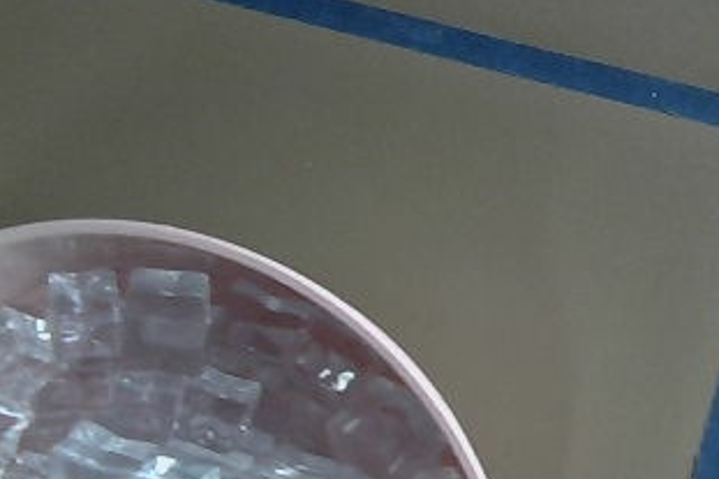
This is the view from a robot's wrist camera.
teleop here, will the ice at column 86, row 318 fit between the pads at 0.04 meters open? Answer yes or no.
yes
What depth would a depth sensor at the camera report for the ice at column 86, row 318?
0.297 meters
